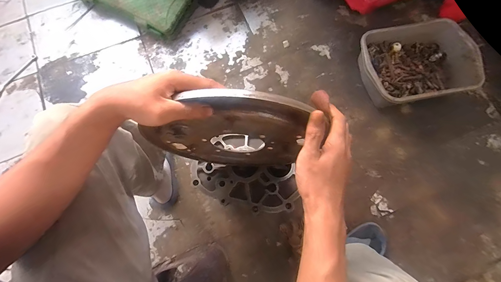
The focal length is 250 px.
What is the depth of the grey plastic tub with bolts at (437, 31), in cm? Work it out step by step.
Opposite edges: (360, 73), (480, 51)
Real span ≈ 40.9 cm
Span in pixels = sqrt((480 - 360)^2 + (73 - 51)^2) = 122 px
Depth = focal length * real span / span in pixels = 250 * 40.9 / 122 = 83.8 cm
